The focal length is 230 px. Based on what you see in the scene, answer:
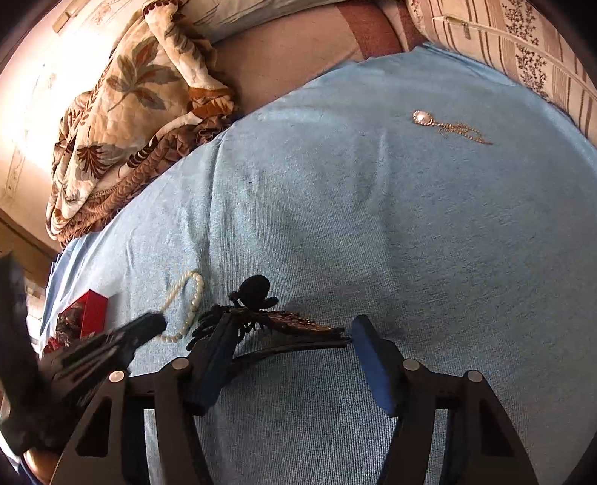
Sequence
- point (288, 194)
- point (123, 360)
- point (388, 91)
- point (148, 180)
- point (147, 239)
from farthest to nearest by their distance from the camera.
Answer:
point (148, 180)
point (147, 239)
point (388, 91)
point (288, 194)
point (123, 360)

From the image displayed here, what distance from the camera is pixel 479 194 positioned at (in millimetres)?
125

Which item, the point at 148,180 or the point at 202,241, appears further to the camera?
the point at 148,180

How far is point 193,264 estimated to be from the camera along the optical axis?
0.206 m

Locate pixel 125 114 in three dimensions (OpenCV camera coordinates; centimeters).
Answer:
(-30.0, -23.3, 27.5)

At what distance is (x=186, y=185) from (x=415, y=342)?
321mm

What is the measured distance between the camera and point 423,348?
0.099 m

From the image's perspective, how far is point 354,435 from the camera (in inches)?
3.44

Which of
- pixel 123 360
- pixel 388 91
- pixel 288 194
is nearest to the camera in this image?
pixel 123 360

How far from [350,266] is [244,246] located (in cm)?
9.1

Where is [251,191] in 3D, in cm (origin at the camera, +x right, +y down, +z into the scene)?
(-4.6, -5.0, 22.1)

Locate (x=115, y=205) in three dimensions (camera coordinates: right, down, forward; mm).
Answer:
(-419, -93, 406)

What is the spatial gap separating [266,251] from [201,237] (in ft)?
0.283

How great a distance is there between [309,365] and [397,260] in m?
0.081

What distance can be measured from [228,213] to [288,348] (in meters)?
0.145

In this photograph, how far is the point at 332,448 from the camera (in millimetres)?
87

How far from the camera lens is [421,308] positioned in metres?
0.110

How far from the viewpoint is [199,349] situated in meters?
0.080

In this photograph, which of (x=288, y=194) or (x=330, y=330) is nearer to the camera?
(x=330, y=330)

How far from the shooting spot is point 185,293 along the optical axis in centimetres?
19.1

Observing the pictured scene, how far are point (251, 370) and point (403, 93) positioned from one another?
1.046 feet

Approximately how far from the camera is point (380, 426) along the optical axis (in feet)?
0.281

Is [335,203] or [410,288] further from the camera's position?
[335,203]
